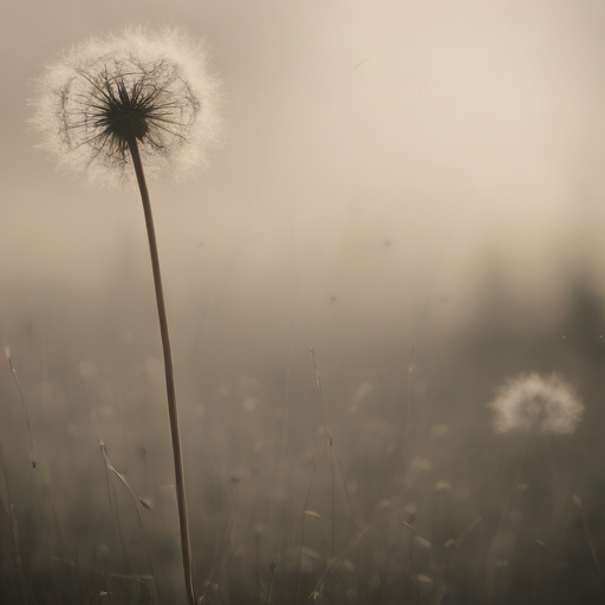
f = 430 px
I need the width of the thin weed stalk at (26, 412). Answer: Maybe 0.1 cm.
Is the white dandelion puff at (129, 108) small enough across to fit a 3 cm opening? Answer: Nope
